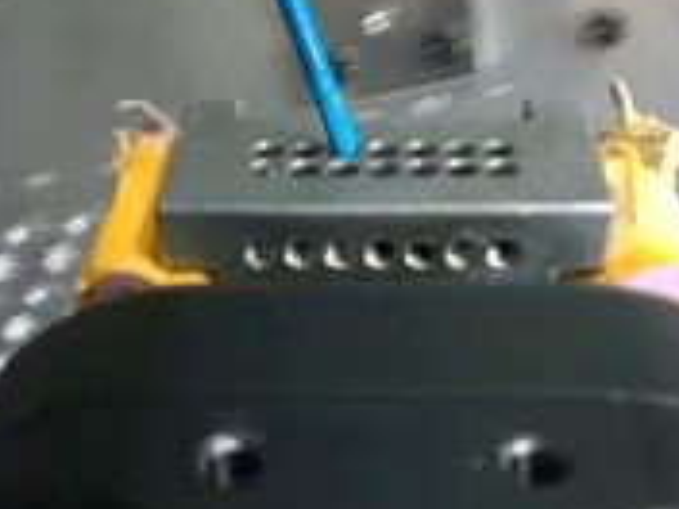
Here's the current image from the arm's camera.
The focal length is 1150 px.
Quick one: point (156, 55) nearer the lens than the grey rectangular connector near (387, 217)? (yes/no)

no

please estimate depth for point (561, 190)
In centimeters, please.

The depth is 13.8 cm.

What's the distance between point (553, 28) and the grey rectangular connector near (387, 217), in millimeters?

Approximately 197 mm.

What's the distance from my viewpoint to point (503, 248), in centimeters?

It's roughly 13.9 cm from the lens.

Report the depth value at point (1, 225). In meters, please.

I'd say 0.361 m.

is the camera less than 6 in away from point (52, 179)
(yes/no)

no

